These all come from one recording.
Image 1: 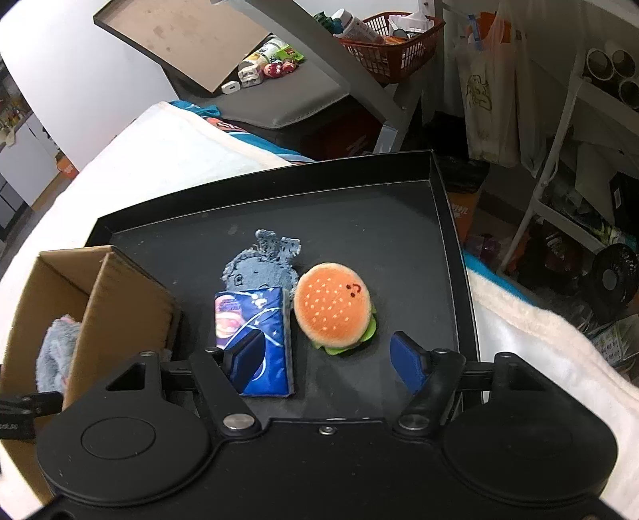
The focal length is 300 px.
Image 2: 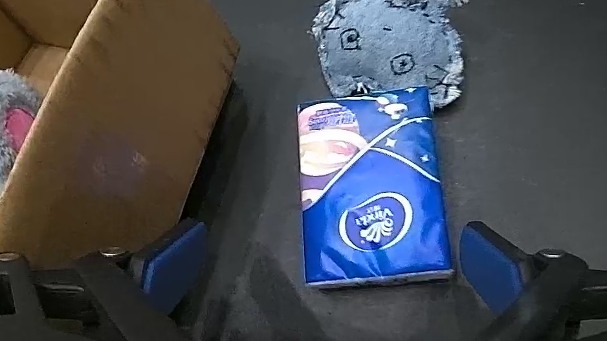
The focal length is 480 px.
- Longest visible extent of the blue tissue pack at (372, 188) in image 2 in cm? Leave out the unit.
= 7.0
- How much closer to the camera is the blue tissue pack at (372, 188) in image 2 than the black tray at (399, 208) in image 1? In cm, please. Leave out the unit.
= 7.9
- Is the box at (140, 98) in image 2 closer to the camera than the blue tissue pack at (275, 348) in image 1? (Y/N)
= Y
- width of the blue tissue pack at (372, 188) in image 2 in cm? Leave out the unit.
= 5.0
